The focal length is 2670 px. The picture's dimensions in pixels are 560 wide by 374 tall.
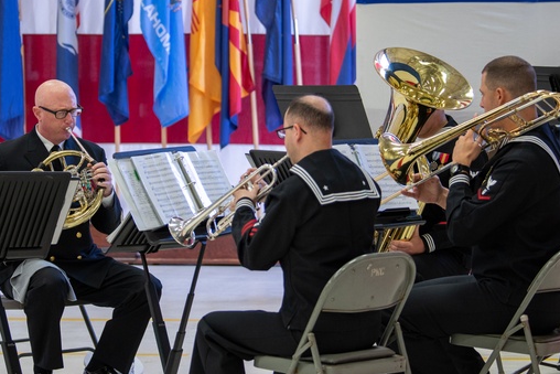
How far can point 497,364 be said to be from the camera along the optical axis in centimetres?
1357

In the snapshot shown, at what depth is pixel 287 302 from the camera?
1022 cm

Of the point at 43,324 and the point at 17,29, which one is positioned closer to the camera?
the point at 43,324

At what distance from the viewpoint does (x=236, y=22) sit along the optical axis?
22.1 metres

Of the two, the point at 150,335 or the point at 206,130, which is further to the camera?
the point at 206,130

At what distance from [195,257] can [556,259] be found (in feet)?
39.2

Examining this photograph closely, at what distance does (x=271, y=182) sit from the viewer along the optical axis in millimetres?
10891

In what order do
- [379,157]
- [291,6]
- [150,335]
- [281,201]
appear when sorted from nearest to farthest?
[281,201] < [379,157] < [150,335] < [291,6]

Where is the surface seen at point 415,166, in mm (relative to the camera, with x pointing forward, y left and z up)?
(11577, -585, 91)

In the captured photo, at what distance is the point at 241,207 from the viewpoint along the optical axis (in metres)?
10.2

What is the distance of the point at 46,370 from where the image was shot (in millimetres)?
13026

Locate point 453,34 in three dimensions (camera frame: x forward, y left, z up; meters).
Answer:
(18.71, -1.22, 1.07)

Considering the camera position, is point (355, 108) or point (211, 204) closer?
point (211, 204)

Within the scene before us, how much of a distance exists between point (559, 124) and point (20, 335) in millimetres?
4460

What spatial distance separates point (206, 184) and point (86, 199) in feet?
7.76

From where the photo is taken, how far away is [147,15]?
22.2 m

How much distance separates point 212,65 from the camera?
2247 centimetres

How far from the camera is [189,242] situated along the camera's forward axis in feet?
35.1

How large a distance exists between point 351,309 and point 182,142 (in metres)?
13.9

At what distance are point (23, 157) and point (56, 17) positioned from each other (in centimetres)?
946

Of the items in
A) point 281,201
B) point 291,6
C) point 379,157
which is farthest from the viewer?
point 291,6

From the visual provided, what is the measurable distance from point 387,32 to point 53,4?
5513 millimetres

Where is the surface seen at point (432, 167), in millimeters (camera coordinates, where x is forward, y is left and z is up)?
(12102, -691, 90)
